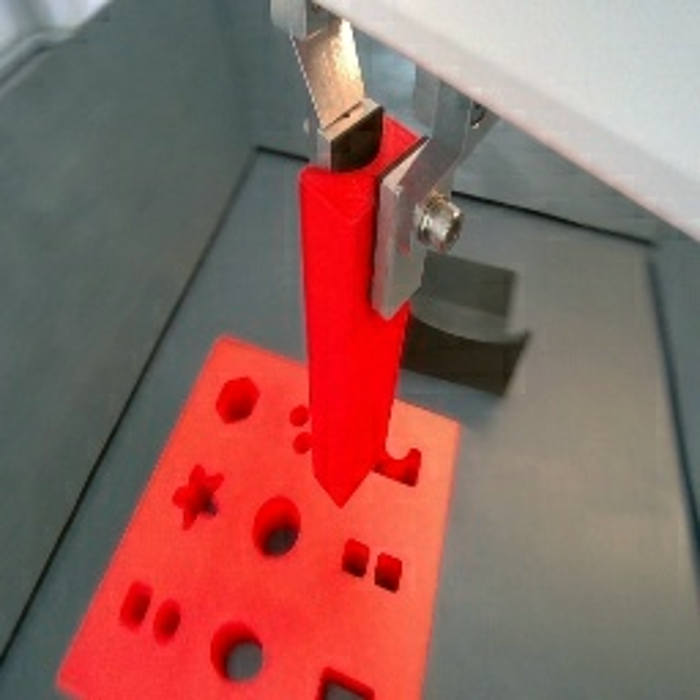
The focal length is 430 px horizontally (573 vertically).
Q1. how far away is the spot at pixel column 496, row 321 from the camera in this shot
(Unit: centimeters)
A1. 47.0 centimeters

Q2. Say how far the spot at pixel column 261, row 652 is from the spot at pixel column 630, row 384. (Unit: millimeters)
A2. 407 millimeters

